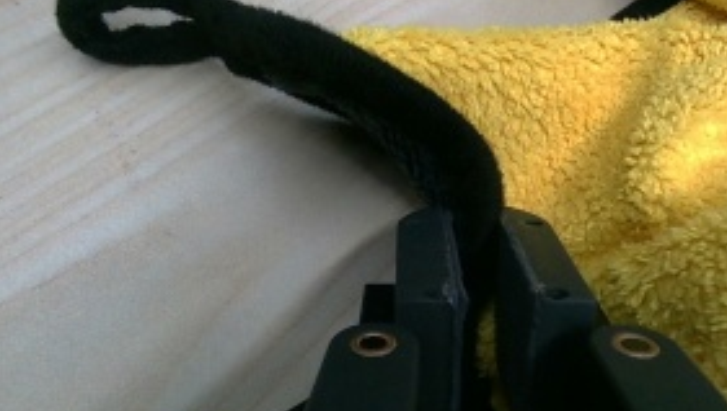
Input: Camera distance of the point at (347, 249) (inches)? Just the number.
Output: 4.6
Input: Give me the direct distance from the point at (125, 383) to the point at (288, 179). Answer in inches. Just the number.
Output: 1.9
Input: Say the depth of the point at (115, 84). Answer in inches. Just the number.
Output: 5.0
